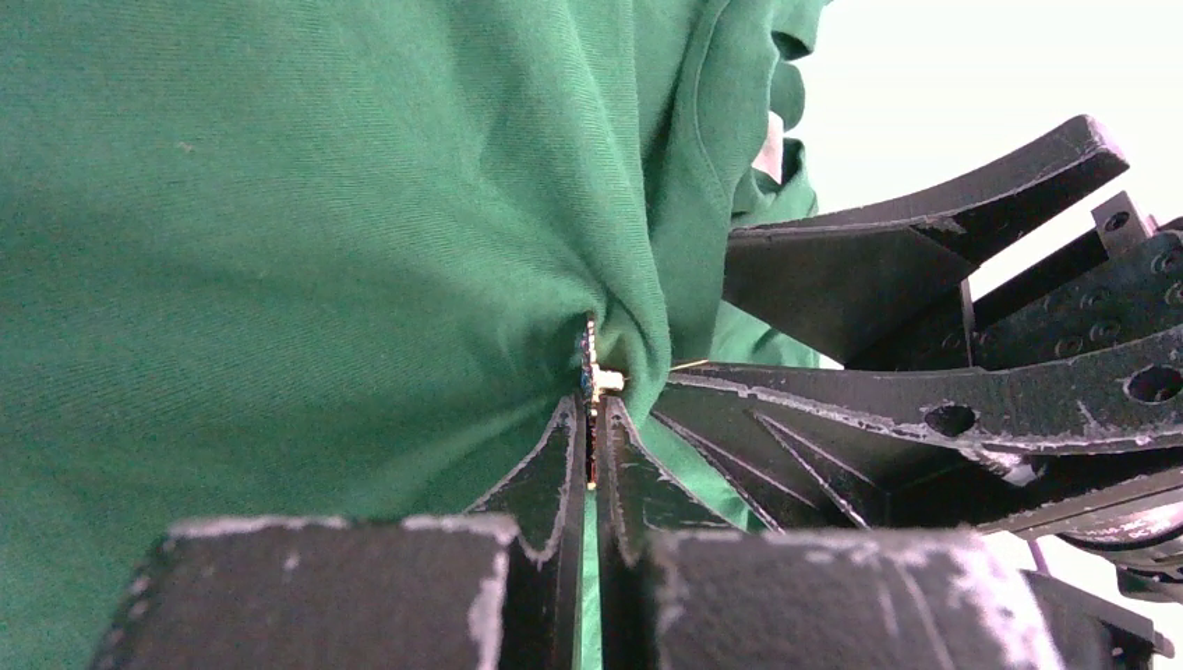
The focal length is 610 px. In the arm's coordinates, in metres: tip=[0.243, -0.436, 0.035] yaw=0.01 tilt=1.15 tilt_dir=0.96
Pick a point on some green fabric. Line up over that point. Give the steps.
Green fabric: at (338, 191)
Spot straight below the gripper: (545, 406)
Offset right in the image ≈ -0.057 m
Offset up in the image ≈ 0.048 m
Image right, in the arm's axes = (cos(yaw), sin(yaw)) = (cos(0.01), sin(0.01)) = (1.000, 0.010)
Image up, in the arm's axes = (-sin(yaw), cos(yaw)) = (-0.010, 1.000)
Move = offset right × image right + offset up × image up = -0.057 × (1.000, 0.010) + 0.048 × (-0.010, 1.000) = (-0.057, 0.047) m
Goal = tip + move = (0.243, -0.436) + (-0.057, 0.047) = (0.186, -0.389) m
Length of the move = √((-0.057)² + 0.047²) = 0.074 m
Already lined up (within 0.02 m)? 0.074 ≥ 0.02, so no
